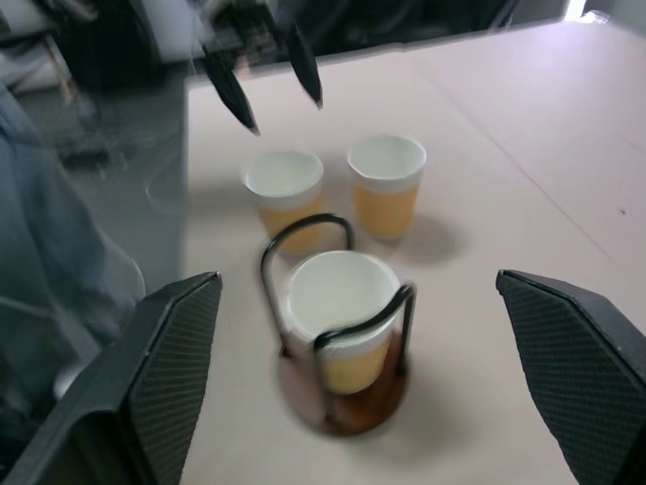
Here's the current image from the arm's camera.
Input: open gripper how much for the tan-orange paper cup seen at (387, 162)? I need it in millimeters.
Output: To fit around the tan-orange paper cup seen at (387, 162), the fingers should spread 57 mm.
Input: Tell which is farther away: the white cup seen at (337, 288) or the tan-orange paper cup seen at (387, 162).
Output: Comparing the tan-orange paper cup seen at (387, 162) and the white cup seen at (337, 288), the more distant object is the tan-orange paper cup.
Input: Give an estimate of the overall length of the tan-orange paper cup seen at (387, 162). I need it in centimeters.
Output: The estimate for the length of the tan-orange paper cup seen at (387, 162) is 10.0 cm.
